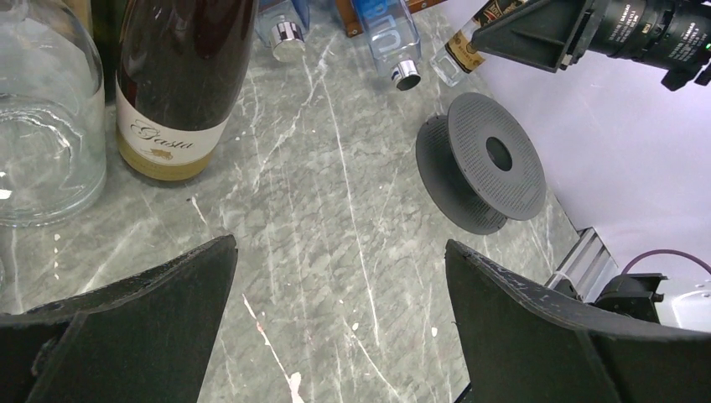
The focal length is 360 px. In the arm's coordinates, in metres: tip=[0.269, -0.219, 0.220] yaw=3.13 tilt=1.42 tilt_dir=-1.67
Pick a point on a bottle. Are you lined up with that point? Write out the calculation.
Bottle: at (186, 37)
Spot straight below the gripper: (221, 324)
Gap right in the image: about -0.079 m
Gap up in the image: about 0.105 m
Image right, in the arm's axes = (cos(yaw), sin(yaw)) = (cos(3.13), sin(3.13)) = (-1.000, 0.012)
Image up, in the arm's axes = (-sin(yaw), cos(yaw)) = (-0.012, -1.000)
Move = gap right * image right + gap up * image up = -0.079 * (-1.000, 0.012) + 0.105 * (-0.012, -1.000) = (0.078, -0.106) m
Target = tip + move = (0.269, -0.219) + (0.078, -0.106) = (0.347, -0.325) m
Distance to move = sqrt(0.078^2 + (-0.106)^2) = 0.132 m
Lined up (within 0.02 m)? 0.132 >= 0.02, so no
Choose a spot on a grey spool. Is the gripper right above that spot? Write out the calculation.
Grey spool: at (480, 167)
Spot straight below the gripper: (221, 324)
Gap right in the image: about 0.271 m
Gap up in the image: about 0.213 m
Image right, in the arm's axes = (cos(yaw), sin(yaw)) = (cos(3.13), sin(3.13)) = (-1.000, 0.012)
Image up, in the arm's axes = (-sin(yaw), cos(yaw)) = (-0.012, -1.000)
Move = gap right * image right + gap up * image up = 0.271 * (-1.000, 0.012) + 0.213 * (-0.012, -1.000) = (-0.274, -0.210) m
Target = tip + move = (0.269, -0.219) + (-0.274, -0.210) = (-0.005, -0.429) m
Distance to move = sqrt((-0.274)^2 + (-0.210)^2) = 0.345 m
Lined up (within 0.02 m)? 0.345 >= 0.02, so no
